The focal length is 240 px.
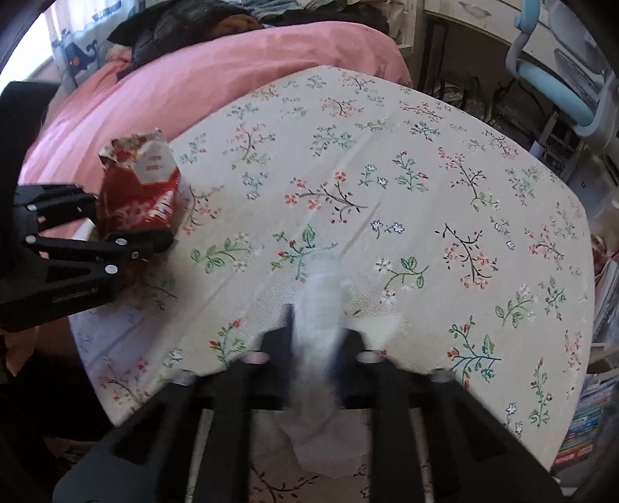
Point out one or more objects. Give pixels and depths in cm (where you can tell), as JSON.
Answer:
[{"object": "pale blue chair", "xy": [553, 85]}, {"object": "tissue wad", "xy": [317, 341]}, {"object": "floral cloth", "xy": [425, 194], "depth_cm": 17.0}, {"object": "snack bag", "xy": [139, 190], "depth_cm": 14.1}, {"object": "pink bedspread", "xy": [193, 77], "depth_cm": 25.3}]

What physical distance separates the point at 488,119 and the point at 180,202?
137.7 cm

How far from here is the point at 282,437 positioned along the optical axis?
9.5cm

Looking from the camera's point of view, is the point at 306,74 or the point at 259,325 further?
the point at 306,74

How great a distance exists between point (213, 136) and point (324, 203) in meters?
0.16

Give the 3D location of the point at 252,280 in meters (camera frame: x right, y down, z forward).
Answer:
(-0.034, 0.018, 0.142)

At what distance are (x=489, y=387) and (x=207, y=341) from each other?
173 millimetres

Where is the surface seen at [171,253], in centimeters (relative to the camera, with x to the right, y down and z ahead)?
(-9.9, 0.2, 15.4)

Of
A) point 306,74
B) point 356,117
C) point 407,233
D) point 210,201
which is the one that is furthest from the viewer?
point 306,74

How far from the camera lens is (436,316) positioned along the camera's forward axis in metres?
0.12

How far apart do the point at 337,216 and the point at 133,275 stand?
0.16 metres

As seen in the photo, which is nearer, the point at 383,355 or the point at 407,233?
the point at 383,355

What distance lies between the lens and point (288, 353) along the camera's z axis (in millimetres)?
86

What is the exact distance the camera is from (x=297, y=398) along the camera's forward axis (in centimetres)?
10.5

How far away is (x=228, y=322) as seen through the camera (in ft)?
0.42

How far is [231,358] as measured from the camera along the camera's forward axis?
0.387 ft

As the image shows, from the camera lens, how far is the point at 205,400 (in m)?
0.06

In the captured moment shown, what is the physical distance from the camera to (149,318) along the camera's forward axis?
0.13 meters
